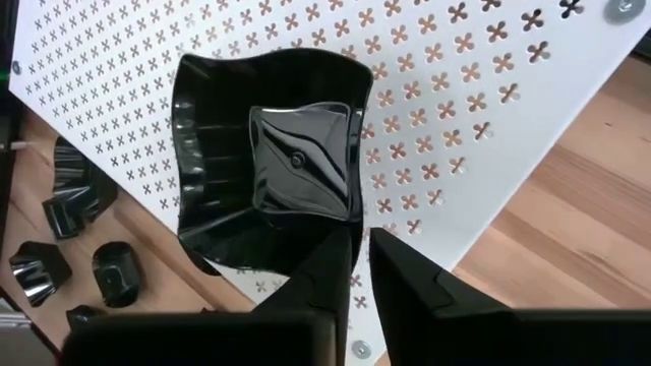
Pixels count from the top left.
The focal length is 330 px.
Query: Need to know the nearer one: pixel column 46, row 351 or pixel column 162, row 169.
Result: pixel column 162, row 169
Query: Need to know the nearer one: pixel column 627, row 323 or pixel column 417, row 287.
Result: pixel column 627, row 323
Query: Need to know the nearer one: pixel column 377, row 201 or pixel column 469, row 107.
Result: pixel column 469, row 107
